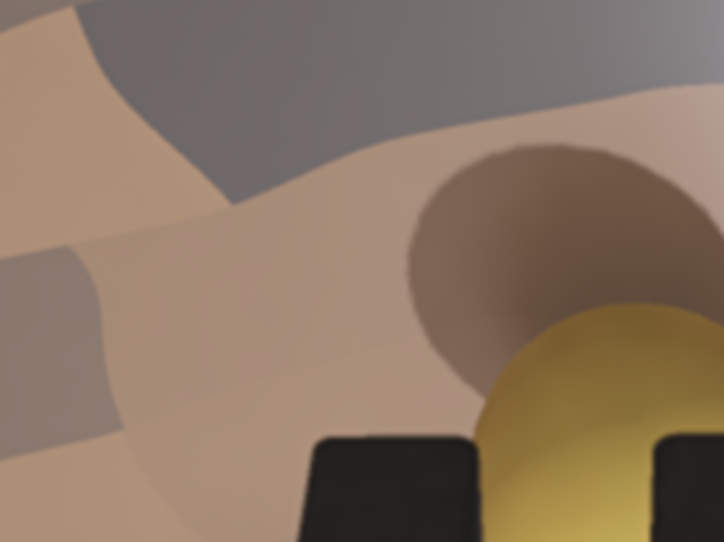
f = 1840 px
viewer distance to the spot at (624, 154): 216 mm
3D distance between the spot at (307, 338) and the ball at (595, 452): 50 mm
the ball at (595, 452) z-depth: 200 mm
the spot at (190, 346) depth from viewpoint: 239 mm
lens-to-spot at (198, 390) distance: 244 mm
